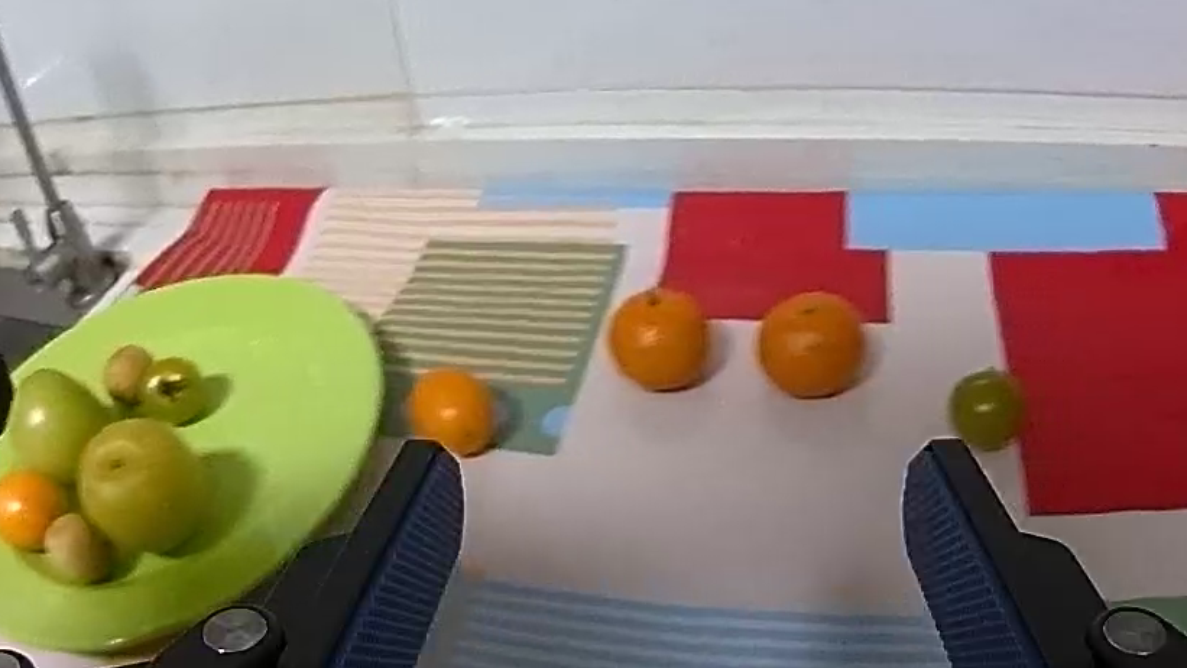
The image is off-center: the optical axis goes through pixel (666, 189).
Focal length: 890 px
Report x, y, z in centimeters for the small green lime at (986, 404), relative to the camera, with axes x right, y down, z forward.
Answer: (10.8, 6.7, 29.9)
